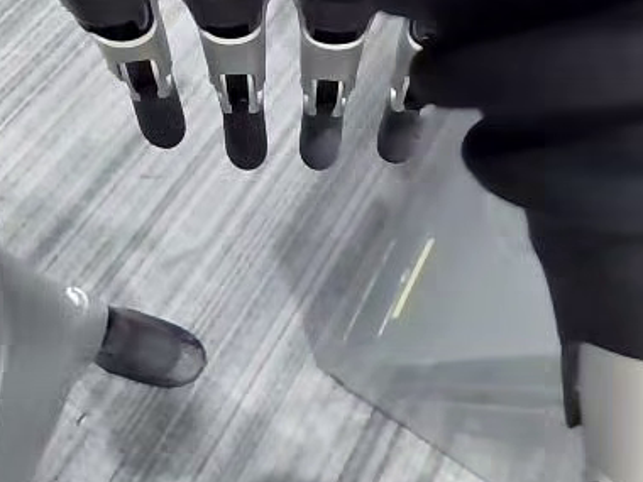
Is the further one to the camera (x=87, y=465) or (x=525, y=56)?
(x=87, y=465)

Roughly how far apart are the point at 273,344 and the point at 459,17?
21.10 inches

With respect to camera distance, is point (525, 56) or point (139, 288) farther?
point (139, 288)

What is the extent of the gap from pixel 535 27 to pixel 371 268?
1.863 feet

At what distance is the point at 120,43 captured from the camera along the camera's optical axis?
127mm

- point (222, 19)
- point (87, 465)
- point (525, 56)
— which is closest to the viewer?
point (525, 56)

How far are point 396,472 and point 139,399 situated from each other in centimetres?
28.5

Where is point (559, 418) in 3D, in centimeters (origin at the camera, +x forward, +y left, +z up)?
(40.4, -19.0, -14.1)

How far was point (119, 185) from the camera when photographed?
22.50 inches

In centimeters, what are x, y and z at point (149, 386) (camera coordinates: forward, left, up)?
(53.3, 17.4, -14.8)

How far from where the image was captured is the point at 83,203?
0.56 meters

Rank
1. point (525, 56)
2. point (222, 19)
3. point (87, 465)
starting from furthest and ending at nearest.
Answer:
point (87, 465) > point (222, 19) > point (525, 56)

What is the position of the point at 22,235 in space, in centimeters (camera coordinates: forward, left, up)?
(53.6, 30.4, 0.5)

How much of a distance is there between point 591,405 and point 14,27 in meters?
0.69

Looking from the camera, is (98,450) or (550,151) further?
(98,450)

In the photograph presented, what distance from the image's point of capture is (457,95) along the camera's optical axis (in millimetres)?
63

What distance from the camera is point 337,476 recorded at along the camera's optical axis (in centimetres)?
55.2

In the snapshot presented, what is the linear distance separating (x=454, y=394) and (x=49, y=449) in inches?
15.18

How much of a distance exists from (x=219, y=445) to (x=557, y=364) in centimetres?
35.6

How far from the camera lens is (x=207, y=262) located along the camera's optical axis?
1.882 feet

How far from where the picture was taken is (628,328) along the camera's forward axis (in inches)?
2.95

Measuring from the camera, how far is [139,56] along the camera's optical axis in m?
0.13

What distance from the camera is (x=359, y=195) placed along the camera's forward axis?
0.63m
